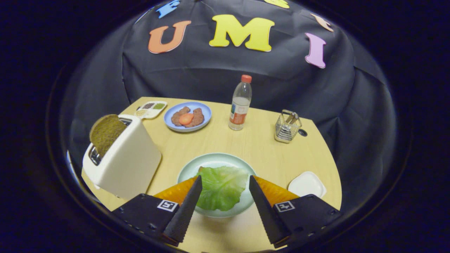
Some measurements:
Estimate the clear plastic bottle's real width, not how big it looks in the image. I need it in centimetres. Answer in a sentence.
The physical width of the clear plastic bottle comes out to 5.9 cm.

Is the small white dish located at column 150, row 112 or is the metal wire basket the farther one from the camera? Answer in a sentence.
Ranking the small white dish located at column 150, row 112 and the metal wire basket by depth, the farther comes out as the small white dish.

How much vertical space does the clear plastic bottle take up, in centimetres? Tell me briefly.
The clear plastic bottle rises 23.0 cm from the table.

